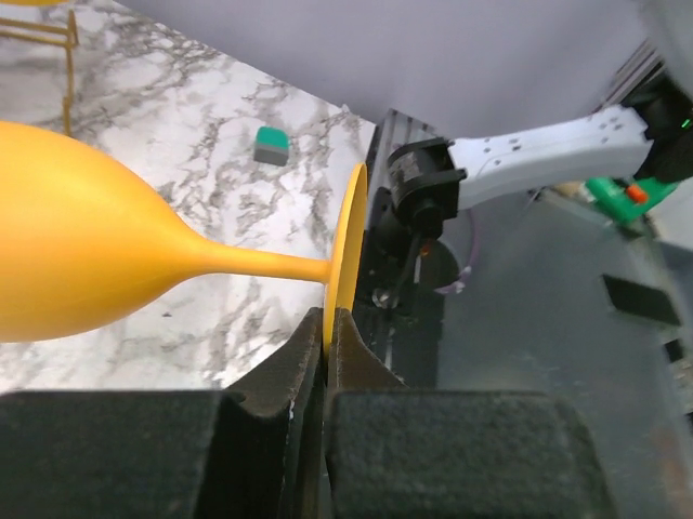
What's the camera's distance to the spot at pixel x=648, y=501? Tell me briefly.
Along the camera's viewing axis, the spot at pixel x=648, y=501 is 18.7 in out.

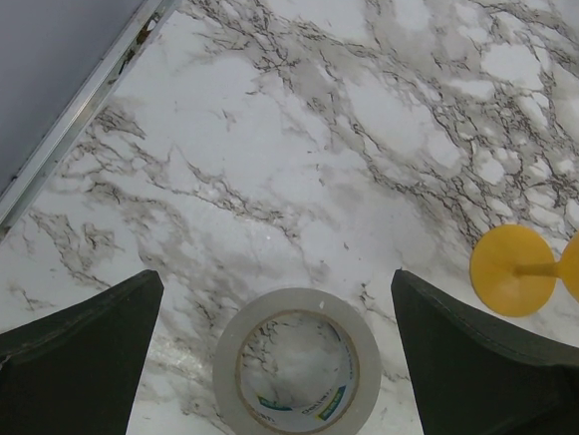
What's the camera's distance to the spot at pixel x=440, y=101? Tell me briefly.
Along the camera's viewing axis, the spot at pixel x=440, y=101 is 13.0 in out.

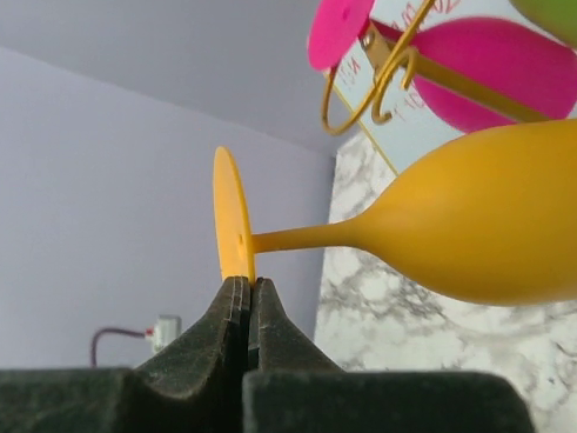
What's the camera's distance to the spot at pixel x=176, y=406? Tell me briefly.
Along the camera's viewing axis, the spot at pixel x=176, y=406 is 1.6 in out.

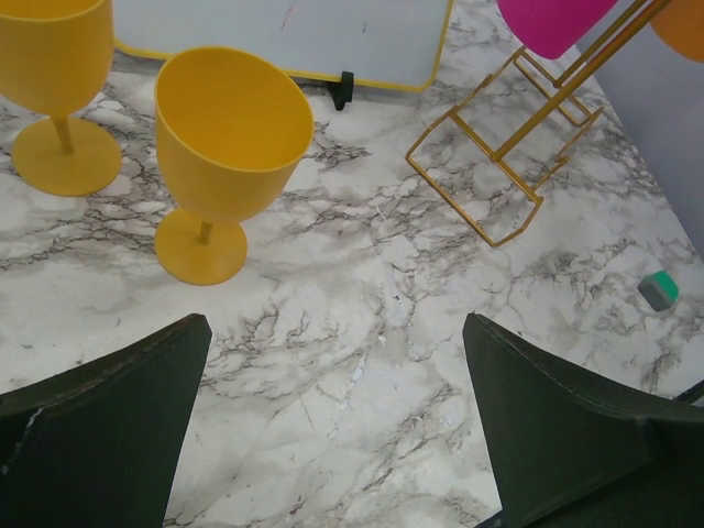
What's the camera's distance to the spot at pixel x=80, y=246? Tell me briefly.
Along the camera's viewing axis, the spot at pixel x=80, y=246 is 12.8 in out.

